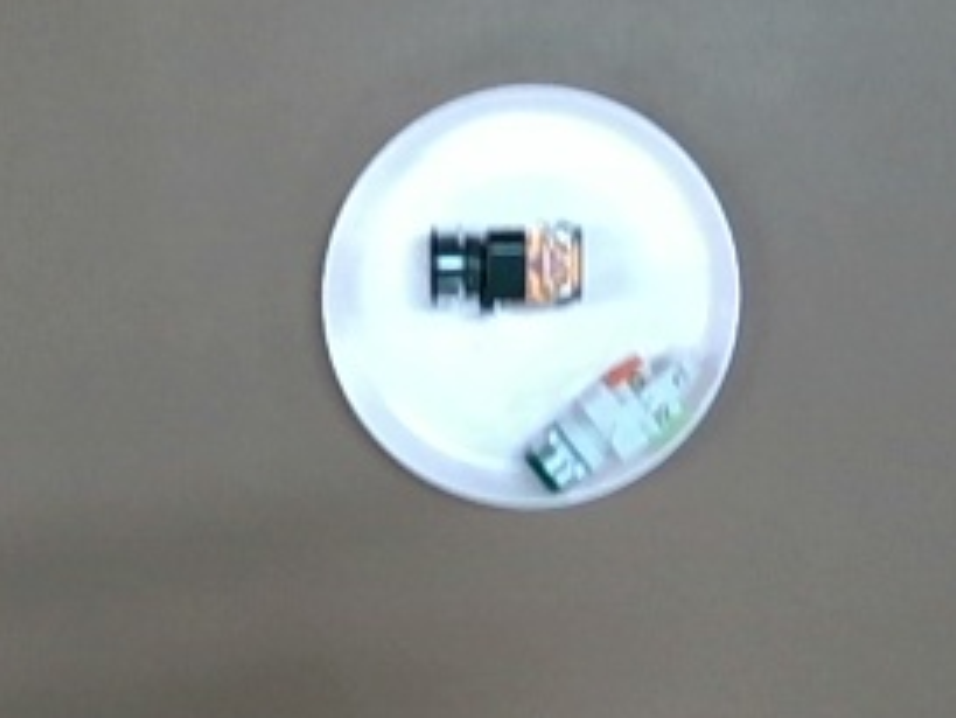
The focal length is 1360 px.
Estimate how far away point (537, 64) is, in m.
0.605
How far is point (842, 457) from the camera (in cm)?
62.1
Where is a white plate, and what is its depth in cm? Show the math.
Pixel: (449, 387)
Edges: (530, 85), (530, 506)
Size in pixels = 506 - 85 = 421 px
Real size ~ 18.7 cm
Depth = focal length * real size / size in pixels = 1360 * 18.7 / 421 = 60.4 cm
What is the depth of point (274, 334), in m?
0.625
